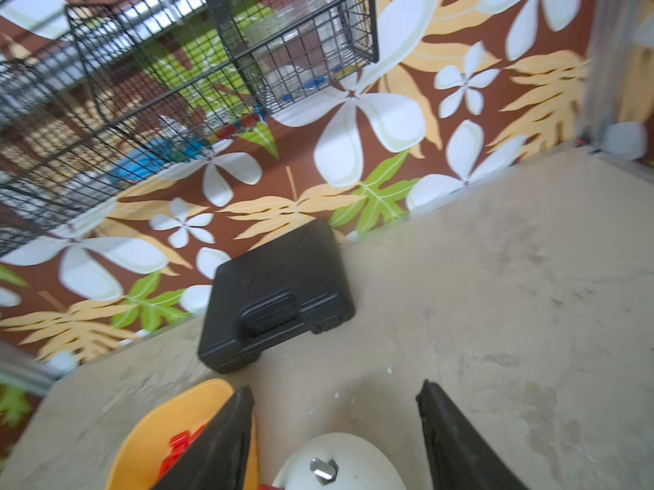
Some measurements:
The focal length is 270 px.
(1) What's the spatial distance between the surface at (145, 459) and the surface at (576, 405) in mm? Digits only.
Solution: 483
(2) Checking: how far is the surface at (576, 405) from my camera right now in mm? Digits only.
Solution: 246
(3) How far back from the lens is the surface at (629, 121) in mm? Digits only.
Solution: 428
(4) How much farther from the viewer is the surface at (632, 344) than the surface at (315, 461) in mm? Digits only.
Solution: 59
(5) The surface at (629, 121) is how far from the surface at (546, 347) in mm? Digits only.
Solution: 412
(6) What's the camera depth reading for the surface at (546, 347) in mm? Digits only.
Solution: 284
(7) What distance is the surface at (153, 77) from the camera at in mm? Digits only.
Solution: 354
